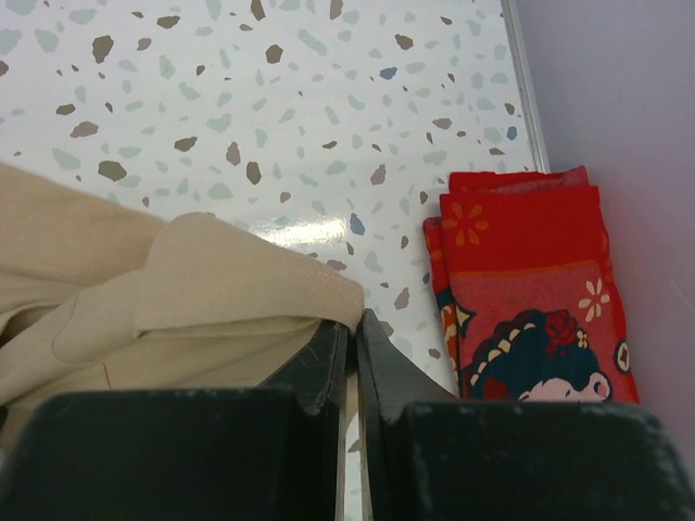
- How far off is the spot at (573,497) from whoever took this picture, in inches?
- 1.1 inches.
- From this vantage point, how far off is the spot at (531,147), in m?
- 0.459 metres.
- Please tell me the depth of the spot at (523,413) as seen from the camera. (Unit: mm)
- 33 millimetres.
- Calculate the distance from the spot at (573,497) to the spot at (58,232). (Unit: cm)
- 39.4 centimetres.
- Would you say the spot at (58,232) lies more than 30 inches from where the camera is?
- Nope.
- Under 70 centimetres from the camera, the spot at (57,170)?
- Yep.
